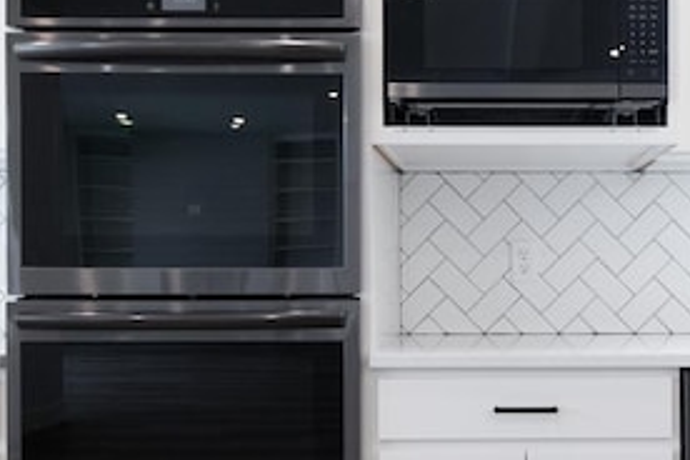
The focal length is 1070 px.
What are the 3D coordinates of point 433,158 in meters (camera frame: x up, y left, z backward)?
(0.19, -0.23, -2.81)

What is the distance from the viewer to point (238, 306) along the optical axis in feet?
7.86

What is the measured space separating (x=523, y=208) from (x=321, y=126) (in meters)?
0.83

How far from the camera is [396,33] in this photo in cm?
244

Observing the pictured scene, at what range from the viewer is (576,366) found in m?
2.31

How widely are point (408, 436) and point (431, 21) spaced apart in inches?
36.7

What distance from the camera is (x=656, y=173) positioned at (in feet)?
9.70

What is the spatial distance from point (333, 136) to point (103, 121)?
1.66ft

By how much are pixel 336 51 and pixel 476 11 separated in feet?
1.09

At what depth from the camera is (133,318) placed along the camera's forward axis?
240 centimetres

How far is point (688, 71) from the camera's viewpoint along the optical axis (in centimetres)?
253

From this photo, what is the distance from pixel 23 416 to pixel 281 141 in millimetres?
822

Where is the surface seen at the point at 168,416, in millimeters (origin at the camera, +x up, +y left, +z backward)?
(-410, 380, -2408)

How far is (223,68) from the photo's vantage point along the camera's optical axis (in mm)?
2418

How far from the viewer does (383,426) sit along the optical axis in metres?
2.37

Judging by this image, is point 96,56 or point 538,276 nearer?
point 96,56

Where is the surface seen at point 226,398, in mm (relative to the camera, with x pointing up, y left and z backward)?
(-371, 255, -2390)

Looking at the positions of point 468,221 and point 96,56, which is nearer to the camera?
point 96,56

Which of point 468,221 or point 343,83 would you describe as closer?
point 343,83

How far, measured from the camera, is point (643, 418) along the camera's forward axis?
7.53ft

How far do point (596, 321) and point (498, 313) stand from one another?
0.91ft
